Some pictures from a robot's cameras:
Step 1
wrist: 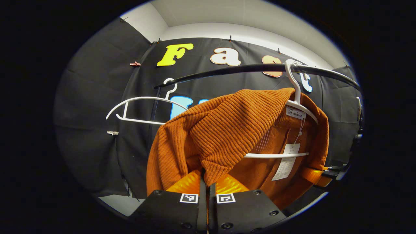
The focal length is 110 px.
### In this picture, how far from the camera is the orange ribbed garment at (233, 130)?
About 9.2 centimetres from the camera.

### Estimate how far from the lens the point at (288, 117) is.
Maybe 12.6 centimetres.

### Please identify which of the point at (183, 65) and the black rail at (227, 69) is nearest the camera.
It looks like the black rail at (227, 69) is nearer.

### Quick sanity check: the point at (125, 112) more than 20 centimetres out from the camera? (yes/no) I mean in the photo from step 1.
yes

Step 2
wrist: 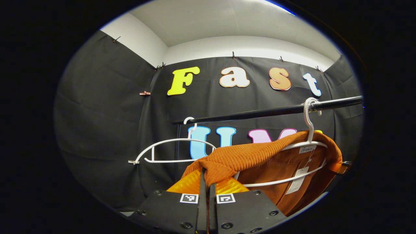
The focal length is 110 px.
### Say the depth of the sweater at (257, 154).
Depth: 11.8 centimetres.

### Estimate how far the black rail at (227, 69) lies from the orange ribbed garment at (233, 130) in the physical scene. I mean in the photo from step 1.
About 17.6 centimetres.

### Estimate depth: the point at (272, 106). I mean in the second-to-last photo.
Its depth is about 9.0 centimetres.

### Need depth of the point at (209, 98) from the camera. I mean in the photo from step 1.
I'd estimate 66.7 centimetres.

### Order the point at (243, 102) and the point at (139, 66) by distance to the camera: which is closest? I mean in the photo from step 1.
That's the point at (243, 102).

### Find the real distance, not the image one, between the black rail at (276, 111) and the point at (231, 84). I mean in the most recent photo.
roughly 64.1 centimetres

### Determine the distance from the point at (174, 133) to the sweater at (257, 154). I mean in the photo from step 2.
72.0 centimetres

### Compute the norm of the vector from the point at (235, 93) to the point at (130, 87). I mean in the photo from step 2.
Somewhere around 94.0 centimetres.

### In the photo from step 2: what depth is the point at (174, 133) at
75.8 centimetres from the camera.

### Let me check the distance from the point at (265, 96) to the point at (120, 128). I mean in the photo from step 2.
My estimate is 118.6 centimetres.

